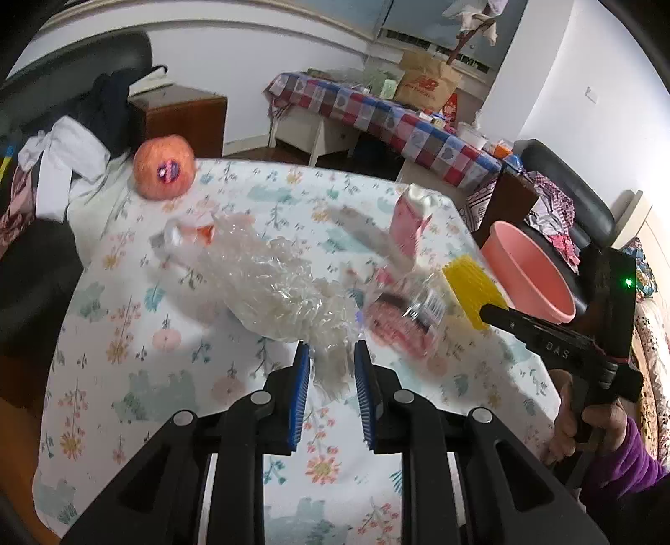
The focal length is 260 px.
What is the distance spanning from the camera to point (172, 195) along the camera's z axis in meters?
0.244

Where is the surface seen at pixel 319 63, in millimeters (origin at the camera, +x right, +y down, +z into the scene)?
(-93, -1471, 1252)

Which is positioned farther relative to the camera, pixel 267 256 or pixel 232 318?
pixel 232 318

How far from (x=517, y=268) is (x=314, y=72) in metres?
1.596

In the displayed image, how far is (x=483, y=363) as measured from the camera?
227 mm

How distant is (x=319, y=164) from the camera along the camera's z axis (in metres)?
1.463

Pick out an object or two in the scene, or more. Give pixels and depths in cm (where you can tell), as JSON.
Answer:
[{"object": "crumpled clear bubble wrap", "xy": [268, 281]}, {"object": "sticker", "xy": [164, 166], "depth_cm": 21.0}, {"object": "checkered table", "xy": [389, 122], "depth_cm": 99.5}]

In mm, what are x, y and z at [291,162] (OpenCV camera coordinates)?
(-250, -735, 1416)

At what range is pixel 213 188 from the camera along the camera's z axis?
0.283 metres

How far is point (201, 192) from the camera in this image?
27.4 centimetres

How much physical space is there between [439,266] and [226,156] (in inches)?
56.88

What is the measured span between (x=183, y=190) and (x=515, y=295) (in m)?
0.456

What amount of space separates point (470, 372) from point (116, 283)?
1.114 feet

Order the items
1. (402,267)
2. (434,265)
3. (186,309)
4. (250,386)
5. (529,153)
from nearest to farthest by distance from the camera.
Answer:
(250,386), (186,309), (402,267), (434,265), (529,153)

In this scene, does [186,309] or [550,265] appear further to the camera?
[550,265]

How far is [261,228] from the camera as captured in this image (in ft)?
0.857

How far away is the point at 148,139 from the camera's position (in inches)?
12.74

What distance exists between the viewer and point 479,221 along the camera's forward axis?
947 millimetres
